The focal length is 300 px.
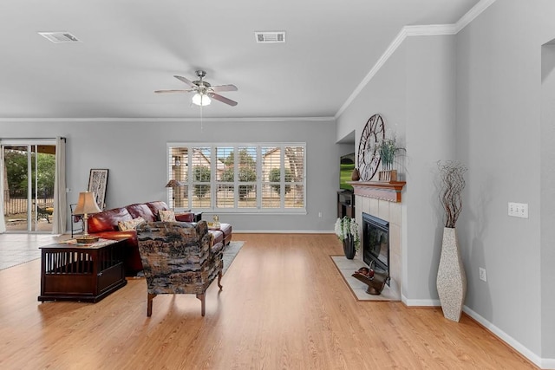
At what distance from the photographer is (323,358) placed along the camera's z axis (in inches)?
91.9

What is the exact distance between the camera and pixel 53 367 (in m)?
2.22

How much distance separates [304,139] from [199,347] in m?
5.96

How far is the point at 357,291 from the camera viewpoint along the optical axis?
3674 mm

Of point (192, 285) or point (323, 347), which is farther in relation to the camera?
point (192, 285)

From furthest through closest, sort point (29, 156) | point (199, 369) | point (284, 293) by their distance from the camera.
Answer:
point (29, 156) > point (284, 293) > point (199, 369)

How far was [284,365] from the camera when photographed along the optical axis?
7.37ft

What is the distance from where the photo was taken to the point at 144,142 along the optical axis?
7.85 metres

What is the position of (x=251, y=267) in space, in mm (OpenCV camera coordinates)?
(-402, 1294, 4773)

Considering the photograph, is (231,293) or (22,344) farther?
(231,293)

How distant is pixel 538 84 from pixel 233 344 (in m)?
3.08

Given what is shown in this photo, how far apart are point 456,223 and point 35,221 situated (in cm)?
921

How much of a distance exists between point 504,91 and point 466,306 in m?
2.09

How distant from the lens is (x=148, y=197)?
7.85m

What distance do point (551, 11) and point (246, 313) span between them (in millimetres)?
3510

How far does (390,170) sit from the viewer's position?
11.7ft

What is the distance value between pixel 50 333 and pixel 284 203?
18.4 feet

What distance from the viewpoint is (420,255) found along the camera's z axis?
323cm

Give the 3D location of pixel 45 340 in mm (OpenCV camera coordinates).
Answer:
(-1998, 1337, 2617)

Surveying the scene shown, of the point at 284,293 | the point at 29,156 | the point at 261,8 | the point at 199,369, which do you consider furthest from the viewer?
the point at 29,156

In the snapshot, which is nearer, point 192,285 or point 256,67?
point 192,285

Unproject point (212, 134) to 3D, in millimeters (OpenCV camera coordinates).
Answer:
(-1665, -1296, 7832)

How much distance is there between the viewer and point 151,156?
25.7 feet
